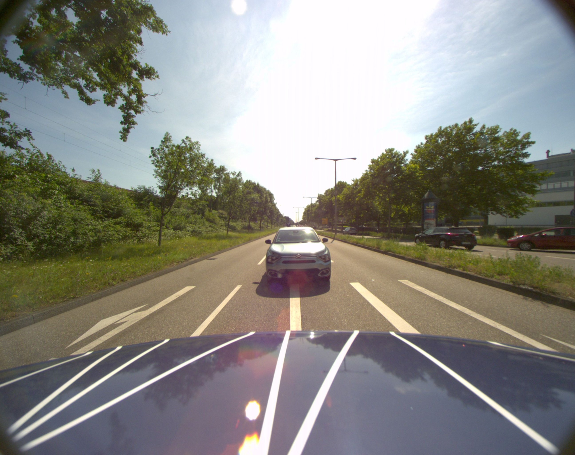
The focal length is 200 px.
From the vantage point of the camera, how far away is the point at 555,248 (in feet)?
38.8

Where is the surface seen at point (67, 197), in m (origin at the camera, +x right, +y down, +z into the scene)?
(-14.74, -2.12, 13.47)

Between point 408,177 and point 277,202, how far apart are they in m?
33.5

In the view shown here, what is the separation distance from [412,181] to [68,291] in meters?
29.9

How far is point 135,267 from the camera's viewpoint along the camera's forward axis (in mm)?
7667

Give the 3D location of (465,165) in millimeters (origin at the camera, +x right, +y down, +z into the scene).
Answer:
(26178, -9474, 29933)

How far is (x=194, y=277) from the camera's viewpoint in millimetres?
7018

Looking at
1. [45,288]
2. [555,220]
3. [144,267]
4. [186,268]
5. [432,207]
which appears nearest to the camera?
[45,288]

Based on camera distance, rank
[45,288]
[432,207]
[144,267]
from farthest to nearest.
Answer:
1. [432,207]
2. [144,267]
3. [45,288]

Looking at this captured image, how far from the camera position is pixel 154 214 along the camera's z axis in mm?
19406

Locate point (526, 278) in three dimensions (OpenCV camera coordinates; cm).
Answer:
(484, 99, 411)

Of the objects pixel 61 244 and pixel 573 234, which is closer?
pixel 61 244

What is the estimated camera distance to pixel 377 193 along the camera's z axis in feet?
102

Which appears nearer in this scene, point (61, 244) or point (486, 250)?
point (61, 244)

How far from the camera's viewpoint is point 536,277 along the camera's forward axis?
15.0ft

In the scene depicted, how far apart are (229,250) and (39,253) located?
28.4 feet

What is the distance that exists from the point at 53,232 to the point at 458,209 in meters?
37.2

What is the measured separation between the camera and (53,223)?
9.91 meters

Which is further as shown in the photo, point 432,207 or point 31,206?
point 432,207

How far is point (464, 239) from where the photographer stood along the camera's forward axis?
38.0ft

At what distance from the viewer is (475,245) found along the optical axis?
11208 millimetres

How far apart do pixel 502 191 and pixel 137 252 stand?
38063mm

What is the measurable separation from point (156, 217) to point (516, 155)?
38.7m
